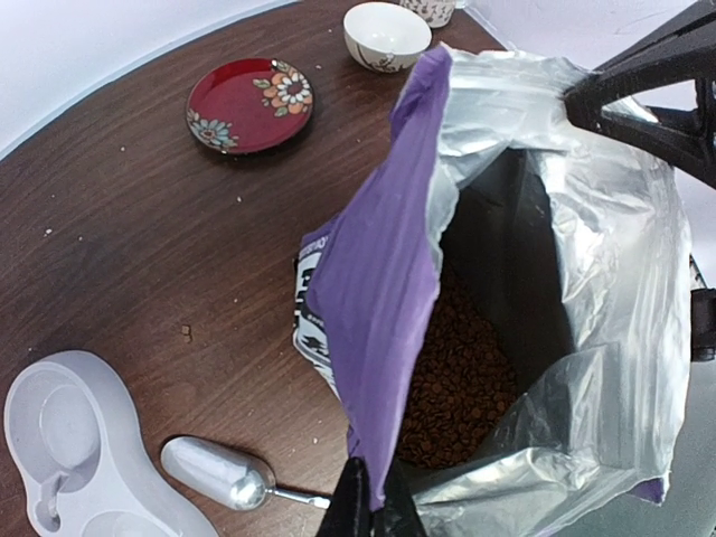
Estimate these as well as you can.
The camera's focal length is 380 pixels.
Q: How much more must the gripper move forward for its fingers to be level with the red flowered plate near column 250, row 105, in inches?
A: 15.9
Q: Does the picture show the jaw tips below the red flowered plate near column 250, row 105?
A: yes
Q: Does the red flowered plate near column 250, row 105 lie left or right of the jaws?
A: left
